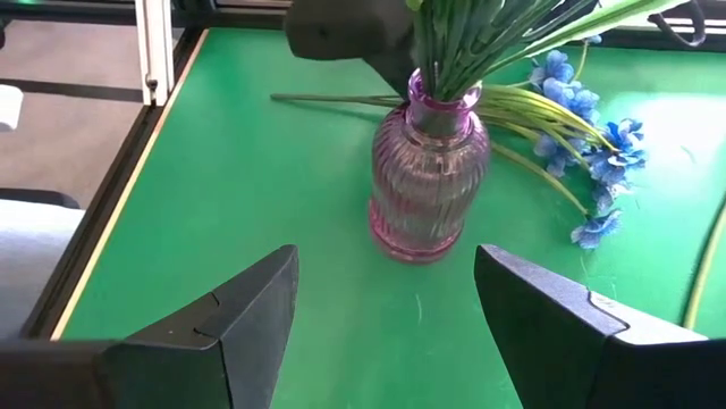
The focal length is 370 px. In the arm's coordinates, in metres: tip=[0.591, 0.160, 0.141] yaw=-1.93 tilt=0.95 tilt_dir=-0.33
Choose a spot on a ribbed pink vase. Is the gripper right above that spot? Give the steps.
Ribbed pink vase: at (432, 138)
Spot straight below the gripper: (387, 356)
Error right in the picture ≈ 0.023 m
Error up in the picture ≈ 0.074 m
Picture right, in the arm's axes = (cos(yaw), sin(yaw)) = (cos(-1.93), sin(-1.93)) = (-0.352, -0.936)
Picture up, in the arm's axes = (-sin(yaw), cos(yaw)) = (0.936, -0.352)
Move = error right · picture right + error up · picture up = 0.023 · (-0.352, -0.936) + 0.074 · (0.936, -0.352) = (0.061, -0.048) m
Target = tip + move = (0.591, 0.160) + (0.061, -0.048) = (0.652, 0.112) m
Distance to move = √(0.061² + (-0.048)²) = 0.078 m
Lined up (within 0.02 m)? 0.078 ≥ 0.02, so no
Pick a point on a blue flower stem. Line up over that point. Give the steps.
Blue flower stem: at (556, 182)
Spot straight below the gripper: (387, 356)
Error right in the picture ≈ 0.128 m
Error up in the picture ≈ 0.114 m
Picture right, in the arm's axes = (cos(yaw), sin(yaw)) = (cos(-1.93), sin(-1.93)) = (-0.352, -0.936)
Picture up, in the arm's axes = (-sin(yaw), cos(yaw)) = (0.936, -0.352)
Move = error right · picture right + error up · picture up = 0.128 · (-0.352, -0.936) + 0.114 · (0.936, -0.352) = (0.062, -0.160) m
Target = tip + move = (0.591, 0.160) + (0.062, -0.160) = (0.653, 0.000) m
Distance to move = √(0.062² + (-0.160)²) = 0.172 m
Lined up to begin with (within 0.02 m)? 0.172 ≥ 0.02, so no
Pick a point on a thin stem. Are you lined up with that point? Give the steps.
Thin stem: at (717, 232)
Spot straight below the gripper: (387, 356)
Error right in the picture ≈ 0.235 m
Error up in the picture ≈ 0.077 m
Picture right, in the arm's axes = (cos(yaw), sin(yaw)) = (cos(-1.93), sin(-1.93)) = (-0.352, -0.936)
Picture up, in the arm's axes = (-sin(yaw), cos(yaw)) = (0.936, -0.352)
Move = error right · picture right + error up · picture up = 0.235 · (-0.352, -0.936) + 0.077 · (0.936, -0.352) = (-0.011, -0.247) m
Target = tip + move = (0.591, 0.160) + (-0.011, -0.247) = (0.580, -0.087) m
Distance to move = √((-0.011)² + (-0.247)²) = 0.247 m
Lined up (within 0.02 m)? 0.247 ≥ 0.02, so no
